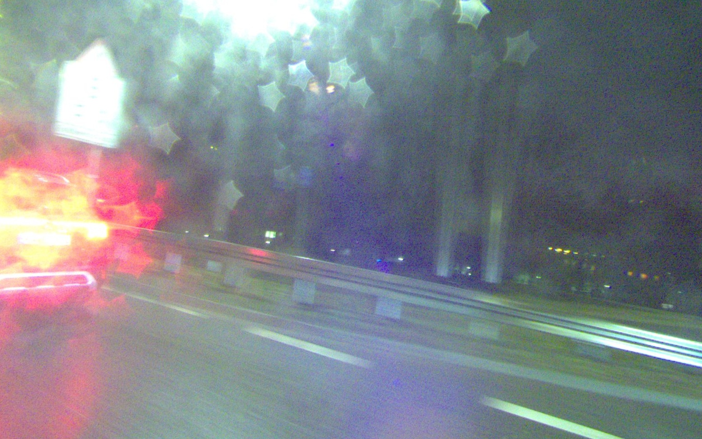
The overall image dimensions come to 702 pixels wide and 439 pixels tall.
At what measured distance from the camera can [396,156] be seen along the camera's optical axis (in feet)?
248

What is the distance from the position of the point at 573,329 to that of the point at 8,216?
6268 mm

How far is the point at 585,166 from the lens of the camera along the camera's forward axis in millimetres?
66998

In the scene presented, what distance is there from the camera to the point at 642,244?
55.2 meters

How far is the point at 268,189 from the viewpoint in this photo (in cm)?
6025

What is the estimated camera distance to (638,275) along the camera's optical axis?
52168mm

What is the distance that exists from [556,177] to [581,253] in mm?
28711

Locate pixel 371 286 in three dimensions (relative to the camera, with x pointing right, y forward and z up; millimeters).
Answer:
(288, 6164, -887)

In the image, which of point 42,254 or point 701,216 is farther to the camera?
point 701,216

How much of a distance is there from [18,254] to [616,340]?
6.68 m

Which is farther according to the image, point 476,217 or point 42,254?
point 476,217

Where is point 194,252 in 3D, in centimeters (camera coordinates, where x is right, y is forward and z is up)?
(-250, 717, -51)

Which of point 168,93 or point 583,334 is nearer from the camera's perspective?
point 583,334

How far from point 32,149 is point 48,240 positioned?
22.5 ft

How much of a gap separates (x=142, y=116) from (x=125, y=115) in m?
0.37

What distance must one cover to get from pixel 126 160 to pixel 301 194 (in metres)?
4.59

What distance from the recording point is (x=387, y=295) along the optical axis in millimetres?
6113

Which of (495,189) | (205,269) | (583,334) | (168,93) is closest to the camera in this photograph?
(583,334)

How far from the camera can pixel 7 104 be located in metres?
9.29

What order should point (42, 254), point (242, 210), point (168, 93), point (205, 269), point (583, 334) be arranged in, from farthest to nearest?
point (242, 210) > point (168, 93) > point (205, 269) > point (583, 334) > point (42, 254)

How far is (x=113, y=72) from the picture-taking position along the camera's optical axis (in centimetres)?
1228

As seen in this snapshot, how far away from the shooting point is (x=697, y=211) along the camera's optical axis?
203ft

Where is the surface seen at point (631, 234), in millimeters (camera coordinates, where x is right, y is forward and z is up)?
(33937, 54662, -1785)
